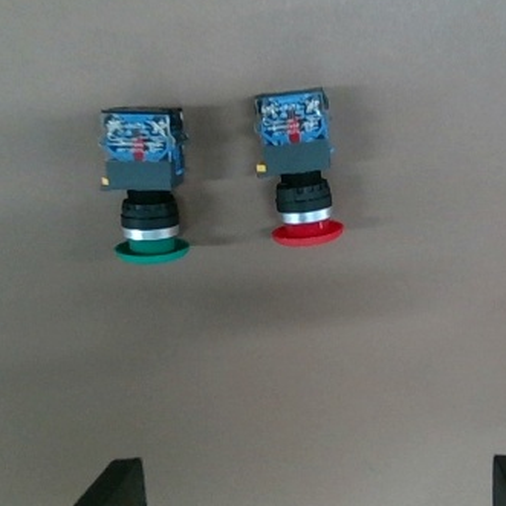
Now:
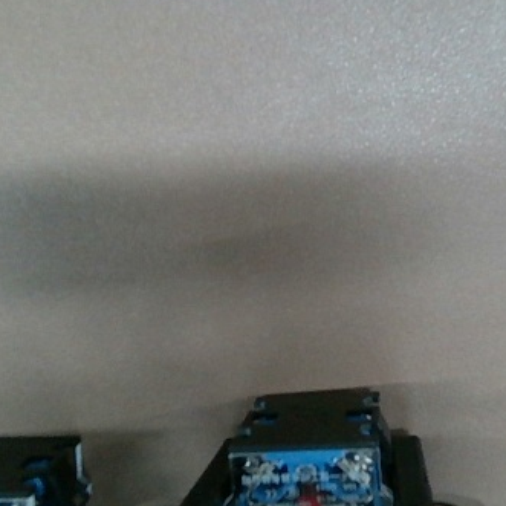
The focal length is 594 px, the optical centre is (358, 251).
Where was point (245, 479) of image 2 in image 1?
[263, 110]
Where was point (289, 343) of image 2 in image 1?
[288, 57]
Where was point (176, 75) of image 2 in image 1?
out of view
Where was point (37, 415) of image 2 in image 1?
[162, 93]
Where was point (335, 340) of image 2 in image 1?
[311, 56]
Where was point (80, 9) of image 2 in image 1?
out of view
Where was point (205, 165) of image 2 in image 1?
out of view
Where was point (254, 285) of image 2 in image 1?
[270, 25]
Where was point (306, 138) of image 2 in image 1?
out of view
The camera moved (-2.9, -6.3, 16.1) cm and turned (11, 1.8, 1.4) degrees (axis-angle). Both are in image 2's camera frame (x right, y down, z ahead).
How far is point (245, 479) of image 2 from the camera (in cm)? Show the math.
In image 1: (263, 110)
Lens distortion: small
Without the rotation = (263, 110) rotated by (-11, -1.8, -1.4) degrees = (244, 229)
Disparity in y = 229 - 479 = -250 px
Pixels from centre = 229 - 251 = -22 px
Depth = (focal length * move down - pixels from centre * move ahead) / disparity = (594 * (-6.3) - (-22) * 16.1) / (-250) = (-3742.2 - (-354.2)) / (-250) = -3388 / (-250) = 13.6 cm
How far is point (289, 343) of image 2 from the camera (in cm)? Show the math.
In image 1: (288, 57)
Lens distortion: small
Without the rotation = (288, 57) rotated by (-11, -1.8, -1.4) degrees = (269, 179)
Disparity in y = 179 - 343 = -164 px
Pixels from centre = 179 - 251 = -72 px
Depth = (focal length * move down - pixels from centre * move ahead) / disparity = (594 * (-6.3) - (-72) * 16.1) / (-164) = (-3742.2 - (-1159.2)) / (-164) = -2583 / (-164) = 15.8 cm
